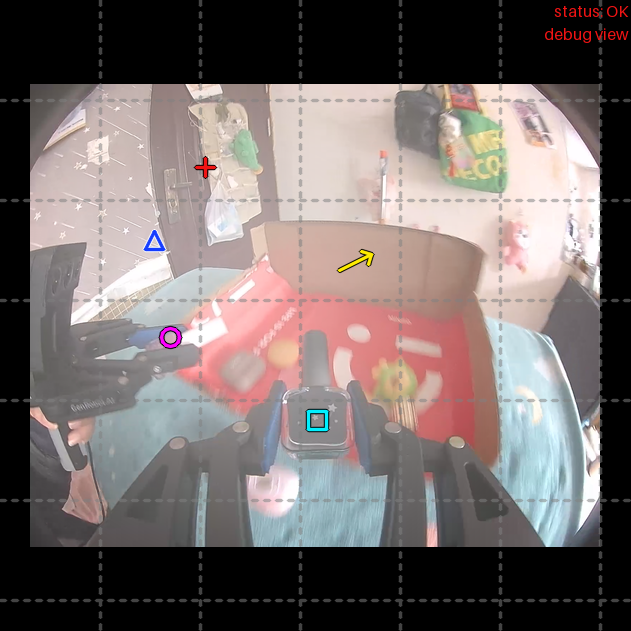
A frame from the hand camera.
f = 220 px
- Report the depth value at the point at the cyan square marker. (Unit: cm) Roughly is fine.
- The camera depth at the point at the cyan square marker is 9 cm.
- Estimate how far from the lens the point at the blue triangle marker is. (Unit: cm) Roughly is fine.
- The camera is separated from the point at the blue triangle marker by 62 cm.
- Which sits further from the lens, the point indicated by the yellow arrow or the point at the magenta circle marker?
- Given the point at the magenta circle marker and the point indicated by the yellow arrow, the farther one from the lens is the point indicated by the yellow arrow.
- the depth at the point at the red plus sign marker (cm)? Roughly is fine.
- Measured from the camera, the point at the red plus sign marker is 71 cm away.
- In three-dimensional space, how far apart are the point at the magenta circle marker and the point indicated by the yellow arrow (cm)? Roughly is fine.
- The Euclidean distance from the point at the magenta circle marker to the point indicated by the yellow arrow measures 28 cm.
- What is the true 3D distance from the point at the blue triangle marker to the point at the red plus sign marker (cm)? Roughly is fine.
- Measured in 3D, the distance from the point at the blue triangle marker to the point at the red plus sign marker is 44 cm.
